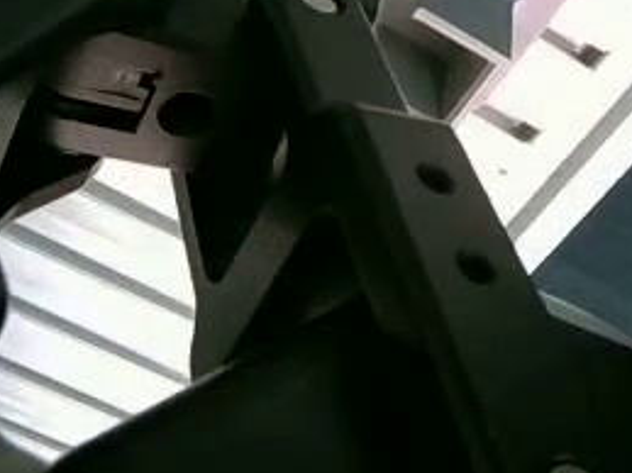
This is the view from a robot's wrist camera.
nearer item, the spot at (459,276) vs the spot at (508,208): spot at (459,276)
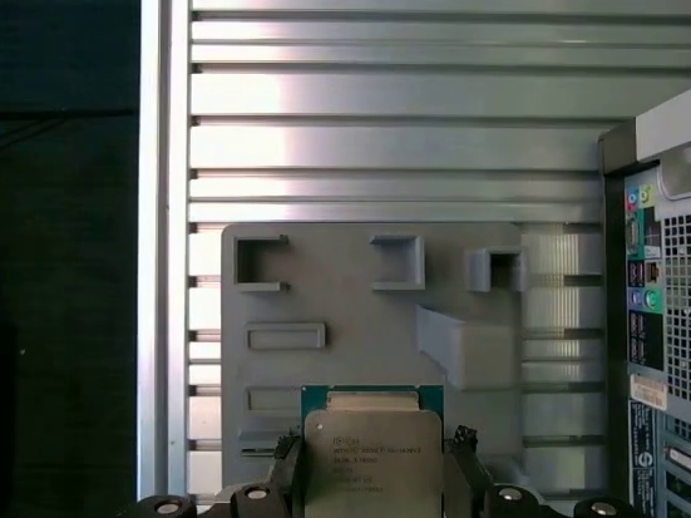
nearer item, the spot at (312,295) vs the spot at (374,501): spot at (374,501)
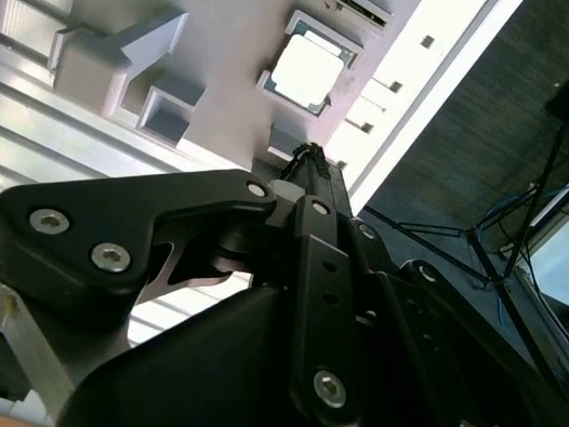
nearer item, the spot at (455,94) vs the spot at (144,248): spot at (144,248)
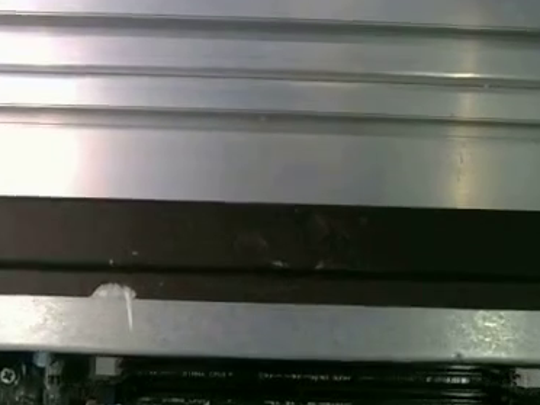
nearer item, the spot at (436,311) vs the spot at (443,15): spot at (436,311)
